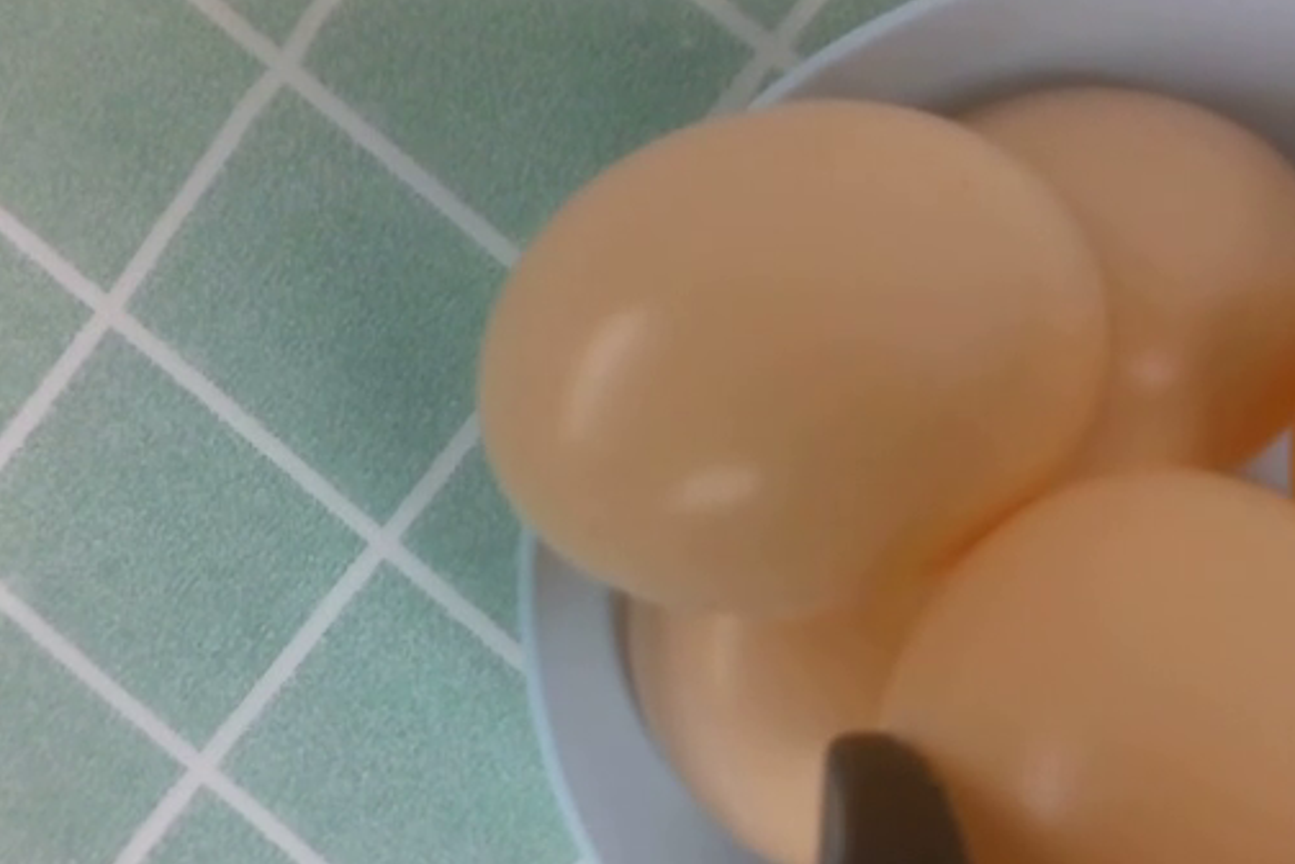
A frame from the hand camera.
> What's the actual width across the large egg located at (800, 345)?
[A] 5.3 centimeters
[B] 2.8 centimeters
A
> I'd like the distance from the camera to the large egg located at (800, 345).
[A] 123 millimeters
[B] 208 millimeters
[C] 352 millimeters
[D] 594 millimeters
A
